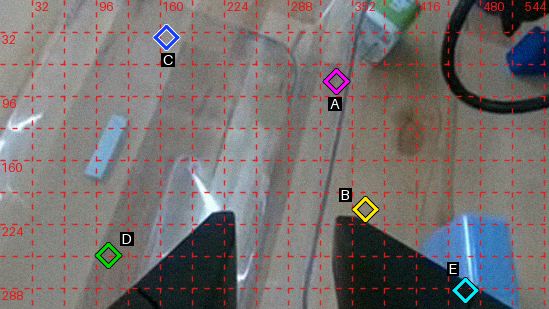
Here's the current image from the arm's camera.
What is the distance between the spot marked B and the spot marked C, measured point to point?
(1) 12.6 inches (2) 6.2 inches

(2) 6.2 inches

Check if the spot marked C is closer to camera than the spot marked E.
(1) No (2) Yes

(1) No

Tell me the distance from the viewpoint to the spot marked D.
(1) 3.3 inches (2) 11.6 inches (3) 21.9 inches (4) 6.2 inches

(2) 11.6 inches

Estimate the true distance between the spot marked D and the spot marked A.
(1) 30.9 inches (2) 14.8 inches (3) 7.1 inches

(3) 7.1 inches

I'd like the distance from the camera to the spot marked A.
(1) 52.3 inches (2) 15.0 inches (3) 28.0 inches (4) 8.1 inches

(2) 15.0 inches

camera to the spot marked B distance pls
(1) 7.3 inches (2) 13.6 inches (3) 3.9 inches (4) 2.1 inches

(2) 13.6 inches

